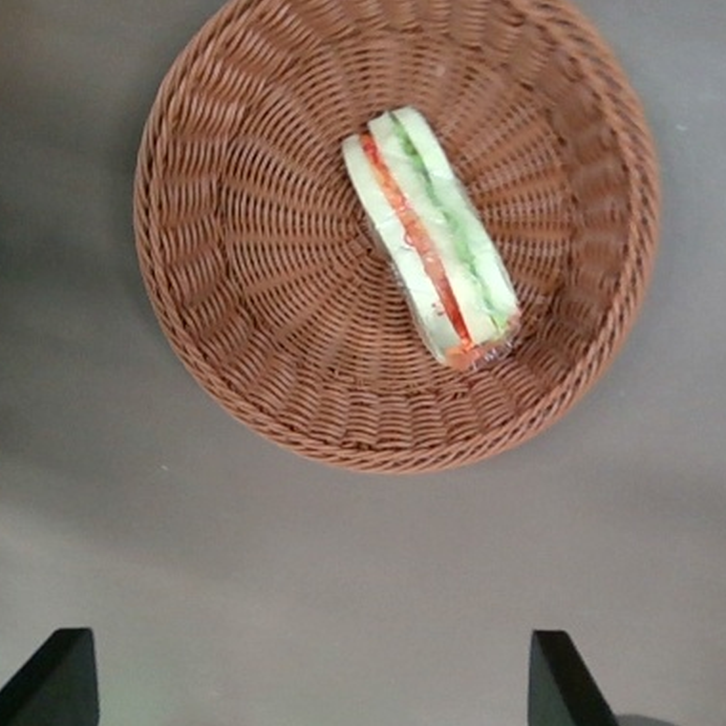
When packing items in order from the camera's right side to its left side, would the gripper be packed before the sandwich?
no
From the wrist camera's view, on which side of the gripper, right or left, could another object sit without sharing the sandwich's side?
left
